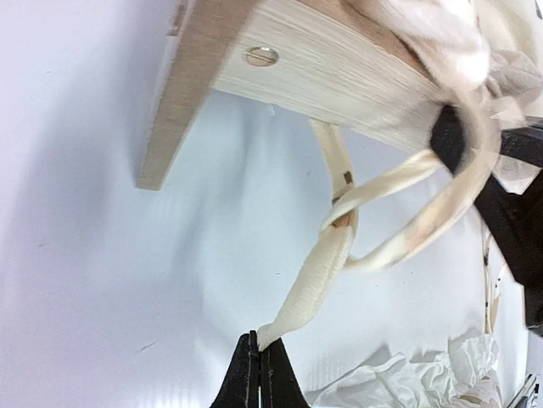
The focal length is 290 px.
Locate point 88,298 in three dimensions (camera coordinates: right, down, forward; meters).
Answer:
(-0.087, 0.049, 0.120)

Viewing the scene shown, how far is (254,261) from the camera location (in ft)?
0.556

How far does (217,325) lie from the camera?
14.8cm

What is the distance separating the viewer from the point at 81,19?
15.4 centimetres

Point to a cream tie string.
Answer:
(316, 275)

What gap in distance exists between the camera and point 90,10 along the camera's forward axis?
15.9 cm

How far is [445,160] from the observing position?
9.9 cm

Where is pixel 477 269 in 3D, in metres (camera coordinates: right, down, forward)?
(0.292, 0.095, 0.312)

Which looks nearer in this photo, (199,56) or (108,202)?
(199,56)

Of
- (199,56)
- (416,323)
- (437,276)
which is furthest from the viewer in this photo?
(437,276)

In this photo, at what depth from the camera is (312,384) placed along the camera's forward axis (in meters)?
0.162

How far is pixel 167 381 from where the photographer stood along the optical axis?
0.412ft

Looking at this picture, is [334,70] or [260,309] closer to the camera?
[334,70]

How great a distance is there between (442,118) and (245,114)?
13.4 centimetres

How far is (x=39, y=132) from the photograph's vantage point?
0.127 m

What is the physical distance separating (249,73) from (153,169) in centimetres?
6.9

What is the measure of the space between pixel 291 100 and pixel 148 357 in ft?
0.451

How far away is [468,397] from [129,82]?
1.257 ft
